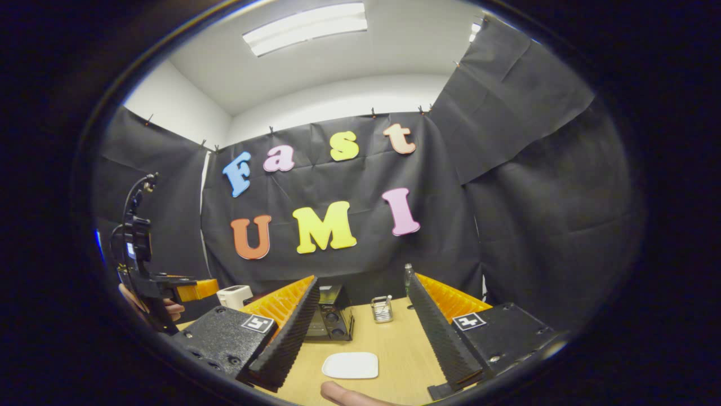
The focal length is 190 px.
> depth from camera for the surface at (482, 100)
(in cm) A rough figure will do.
about 67 centimeters
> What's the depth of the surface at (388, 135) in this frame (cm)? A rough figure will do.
about 123 centimeters
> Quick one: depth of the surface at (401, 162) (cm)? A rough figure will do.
about 114 centimeters
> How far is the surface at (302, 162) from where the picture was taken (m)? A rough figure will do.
about 1.23 meters
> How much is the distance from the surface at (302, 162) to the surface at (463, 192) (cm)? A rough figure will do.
about 110 centimeters
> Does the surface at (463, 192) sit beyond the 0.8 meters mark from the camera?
yep
